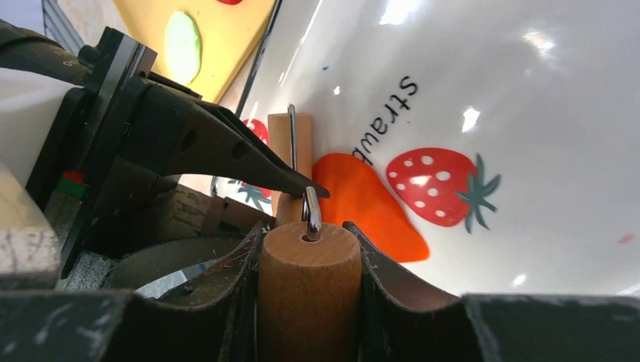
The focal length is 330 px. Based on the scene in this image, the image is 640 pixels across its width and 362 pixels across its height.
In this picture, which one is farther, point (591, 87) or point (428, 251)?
point (428, 251)

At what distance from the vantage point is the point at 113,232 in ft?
0.37

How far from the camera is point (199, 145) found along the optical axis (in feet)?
0.34

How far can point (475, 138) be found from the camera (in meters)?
0.17

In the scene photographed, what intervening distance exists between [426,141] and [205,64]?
0.22 meters

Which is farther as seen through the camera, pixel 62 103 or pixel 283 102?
pixel 283 102

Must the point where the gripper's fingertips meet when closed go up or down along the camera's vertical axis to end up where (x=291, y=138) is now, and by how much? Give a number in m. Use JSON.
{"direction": "up", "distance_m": 0.050}

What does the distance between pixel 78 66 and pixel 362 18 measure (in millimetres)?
145

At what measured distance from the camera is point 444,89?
0.561 feet

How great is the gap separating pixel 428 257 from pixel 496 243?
42 millimetres

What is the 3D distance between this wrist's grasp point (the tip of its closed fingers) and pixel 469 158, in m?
0.09

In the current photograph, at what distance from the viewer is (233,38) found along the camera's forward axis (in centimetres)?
26.9

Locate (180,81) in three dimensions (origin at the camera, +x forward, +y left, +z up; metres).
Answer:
(0.336, 0.145, 0.106)

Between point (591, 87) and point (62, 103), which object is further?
point (591, 87)

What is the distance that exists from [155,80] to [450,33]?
0.454 ft

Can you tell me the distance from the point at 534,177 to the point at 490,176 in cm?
1.9

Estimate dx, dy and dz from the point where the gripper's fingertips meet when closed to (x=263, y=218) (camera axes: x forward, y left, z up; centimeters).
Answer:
(3.6, 2.8, 0.1)

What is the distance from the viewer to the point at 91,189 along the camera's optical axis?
0.290ft

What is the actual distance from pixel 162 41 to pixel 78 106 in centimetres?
30.4

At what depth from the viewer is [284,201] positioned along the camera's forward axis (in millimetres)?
174

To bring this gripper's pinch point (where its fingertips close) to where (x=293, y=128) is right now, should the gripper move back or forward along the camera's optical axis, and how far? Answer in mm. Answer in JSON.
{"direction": "forward", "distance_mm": 67}

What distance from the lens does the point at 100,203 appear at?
93 mm

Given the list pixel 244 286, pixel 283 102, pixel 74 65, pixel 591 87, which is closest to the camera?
pixel 244 286

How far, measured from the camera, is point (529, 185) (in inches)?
6.21

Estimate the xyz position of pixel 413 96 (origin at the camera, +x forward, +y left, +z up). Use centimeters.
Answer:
(18.3, -5.3, 4.9)

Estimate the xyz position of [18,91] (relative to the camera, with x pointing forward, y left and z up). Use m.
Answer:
(0.073, 0.068, 0.021)

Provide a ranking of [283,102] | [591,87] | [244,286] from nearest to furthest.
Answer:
1. [244,286]
2. [591,87]
3. [283,102]
